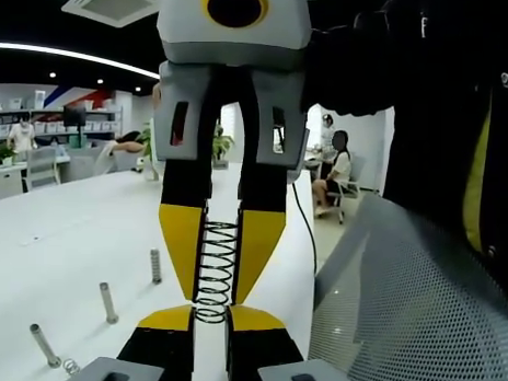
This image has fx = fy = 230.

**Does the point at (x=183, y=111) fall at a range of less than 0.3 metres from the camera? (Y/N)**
Y.

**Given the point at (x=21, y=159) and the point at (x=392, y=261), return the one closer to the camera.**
point at (x=392, y=261)

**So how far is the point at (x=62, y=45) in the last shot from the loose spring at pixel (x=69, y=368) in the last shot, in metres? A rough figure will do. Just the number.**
4.5

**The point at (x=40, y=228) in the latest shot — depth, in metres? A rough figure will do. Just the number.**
0.4

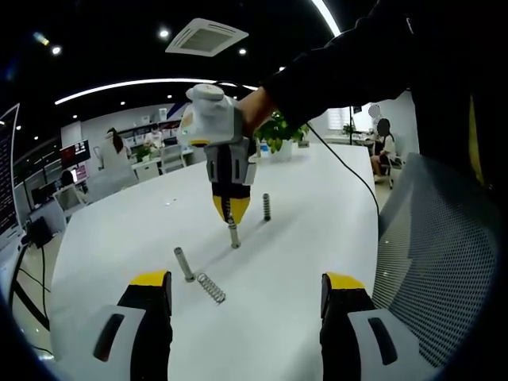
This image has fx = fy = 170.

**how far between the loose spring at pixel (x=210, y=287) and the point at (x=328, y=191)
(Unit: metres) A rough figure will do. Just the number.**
0.4

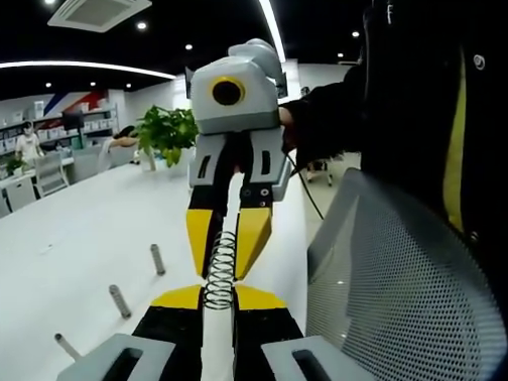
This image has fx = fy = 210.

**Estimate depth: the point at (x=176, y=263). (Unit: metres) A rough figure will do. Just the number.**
0.3

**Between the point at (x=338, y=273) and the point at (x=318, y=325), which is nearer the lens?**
point at (x=318, y=325)

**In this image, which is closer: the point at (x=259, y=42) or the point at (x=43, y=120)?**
point at (x=259, y=42)

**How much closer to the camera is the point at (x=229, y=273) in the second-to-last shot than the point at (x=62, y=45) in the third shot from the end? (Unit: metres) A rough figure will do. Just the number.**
2.1

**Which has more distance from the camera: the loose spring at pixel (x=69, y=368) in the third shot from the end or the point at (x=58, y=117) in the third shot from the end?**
point at (x=58, y=117) in the third shot from the end

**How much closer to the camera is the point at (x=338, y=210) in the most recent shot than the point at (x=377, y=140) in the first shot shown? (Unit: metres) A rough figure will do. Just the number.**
4.4

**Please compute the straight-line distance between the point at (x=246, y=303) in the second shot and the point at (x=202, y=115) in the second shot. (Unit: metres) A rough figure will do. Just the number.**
0.2

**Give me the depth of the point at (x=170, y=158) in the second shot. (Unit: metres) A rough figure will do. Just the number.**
2.8

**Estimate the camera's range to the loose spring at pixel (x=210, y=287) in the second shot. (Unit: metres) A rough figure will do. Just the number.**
0.2

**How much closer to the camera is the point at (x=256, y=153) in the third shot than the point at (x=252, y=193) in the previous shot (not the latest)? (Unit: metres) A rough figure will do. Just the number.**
0.4

